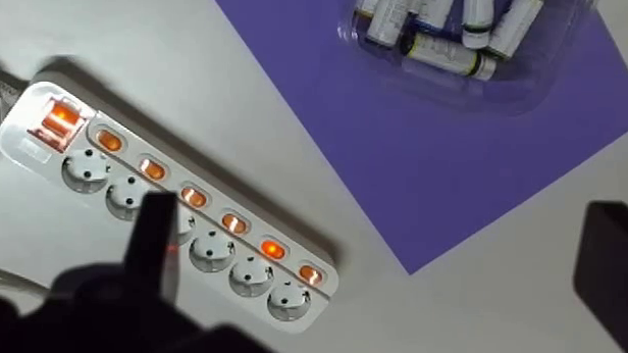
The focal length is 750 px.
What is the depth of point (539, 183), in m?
0.680
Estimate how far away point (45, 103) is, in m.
0.578
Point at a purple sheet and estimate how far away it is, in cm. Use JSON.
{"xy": [439, 174], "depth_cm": 66.8}
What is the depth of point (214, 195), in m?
0.619
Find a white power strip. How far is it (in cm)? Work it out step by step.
Location: (96, 152)
Edge pixels: (17, 101), (322, 311)
Size in pixels = sqrt((322 - 17)**2 + (311 - 101)**2) = 370 px
Physical size ~ 31.5 cm
Distance = focal length * physical size / size in pixels = 750 * 31.5 / 370 = 63.9 cm
